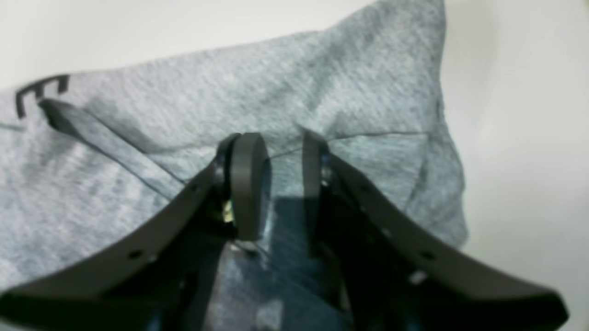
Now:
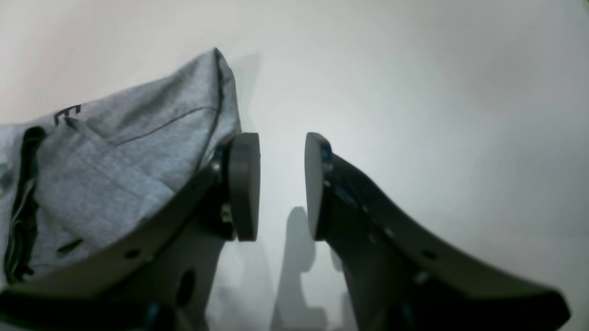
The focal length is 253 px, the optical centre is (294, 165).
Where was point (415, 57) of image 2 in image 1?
out of view
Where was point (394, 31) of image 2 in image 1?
out of view
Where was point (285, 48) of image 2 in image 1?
out of view
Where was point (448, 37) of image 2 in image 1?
out of view
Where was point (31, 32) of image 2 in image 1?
out of view
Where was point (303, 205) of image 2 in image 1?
hidden
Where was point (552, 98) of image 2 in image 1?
out of view
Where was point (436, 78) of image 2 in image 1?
out of view
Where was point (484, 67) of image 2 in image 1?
out of view
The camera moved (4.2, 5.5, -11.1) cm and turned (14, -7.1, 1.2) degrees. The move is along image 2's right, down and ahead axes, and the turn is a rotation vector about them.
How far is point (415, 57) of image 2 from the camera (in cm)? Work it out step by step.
Same point in image 1: out of view, so can't triangulate
Depth ≈ 20.6 cm
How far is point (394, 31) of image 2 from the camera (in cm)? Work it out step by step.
Same point in image 1: out of view, so can't triangulate
Depth ≈ 21.5 cm
